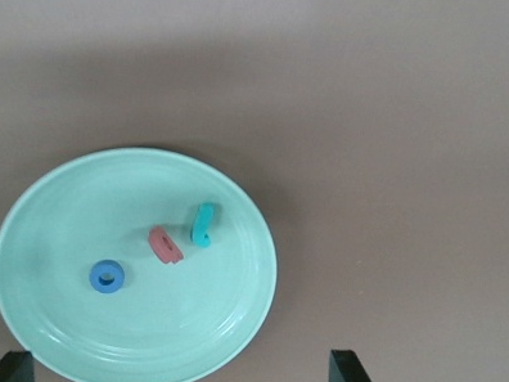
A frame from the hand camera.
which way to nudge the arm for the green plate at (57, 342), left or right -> left
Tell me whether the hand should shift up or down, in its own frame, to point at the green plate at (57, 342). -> down
